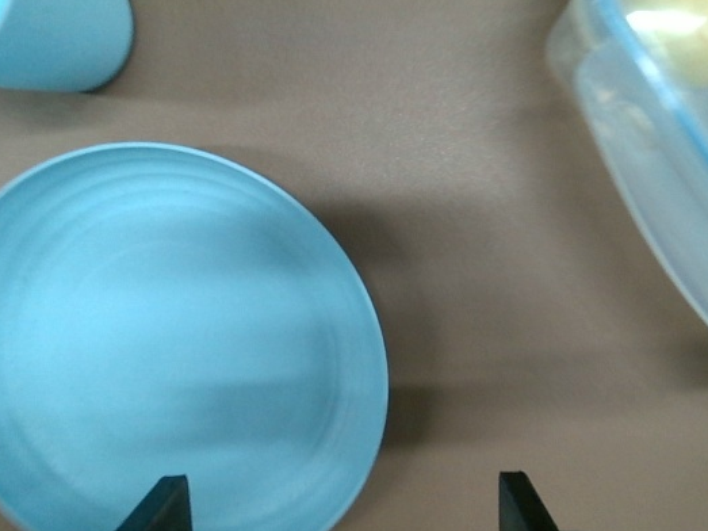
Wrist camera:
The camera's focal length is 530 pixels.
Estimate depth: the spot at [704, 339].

23 cm.

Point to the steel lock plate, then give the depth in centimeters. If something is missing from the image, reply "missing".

missing

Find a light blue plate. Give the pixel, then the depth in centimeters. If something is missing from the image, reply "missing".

[148, 354], 25 cm

